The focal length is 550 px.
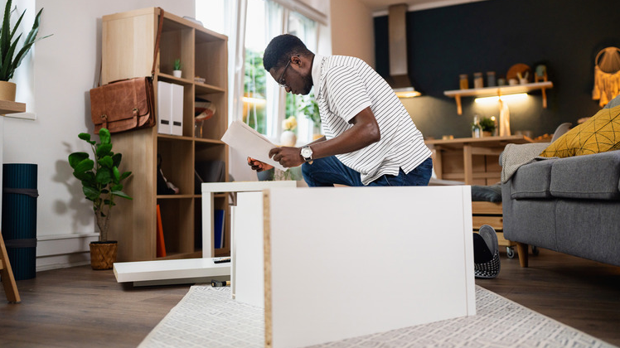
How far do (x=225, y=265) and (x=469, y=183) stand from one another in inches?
119

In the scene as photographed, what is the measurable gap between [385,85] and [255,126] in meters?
3.13

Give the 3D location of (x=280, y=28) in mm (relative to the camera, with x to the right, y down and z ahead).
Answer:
(-284, -1405, 5326)

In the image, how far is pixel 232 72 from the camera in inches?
181

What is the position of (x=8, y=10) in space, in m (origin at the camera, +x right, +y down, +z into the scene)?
(-1.47, -0.80, 2.70)

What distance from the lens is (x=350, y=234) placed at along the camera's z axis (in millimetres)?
1390

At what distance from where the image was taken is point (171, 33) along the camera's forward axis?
3.61 metres

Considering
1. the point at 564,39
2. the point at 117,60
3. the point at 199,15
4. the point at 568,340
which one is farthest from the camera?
the point at 564,39

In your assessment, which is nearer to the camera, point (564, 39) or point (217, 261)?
point (217, 261)

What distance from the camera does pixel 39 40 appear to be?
2.93m

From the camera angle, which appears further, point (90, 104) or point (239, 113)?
point (239, 113)

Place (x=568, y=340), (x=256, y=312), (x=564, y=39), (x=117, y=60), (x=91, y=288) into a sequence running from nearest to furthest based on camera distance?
1. (x=568, y=340)
2. (x=256, y=312)
3. (x=91, y=288)
4. (x=117, y=60)
5. (x=564, y=39)

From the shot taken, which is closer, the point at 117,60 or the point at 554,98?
the point at 117,60

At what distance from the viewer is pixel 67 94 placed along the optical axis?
10.3 ft

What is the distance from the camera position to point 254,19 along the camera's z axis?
16.6ft

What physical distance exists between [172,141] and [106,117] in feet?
1.59

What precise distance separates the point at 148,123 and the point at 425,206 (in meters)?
1.95

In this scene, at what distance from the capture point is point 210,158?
3722mm

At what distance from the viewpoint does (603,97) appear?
589cm

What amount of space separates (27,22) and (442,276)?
8.49ft

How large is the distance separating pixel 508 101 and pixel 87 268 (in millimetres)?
5114

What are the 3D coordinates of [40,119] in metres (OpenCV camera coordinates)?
(-1.45, -0.29, 2.98)

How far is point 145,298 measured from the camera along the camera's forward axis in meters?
2.02
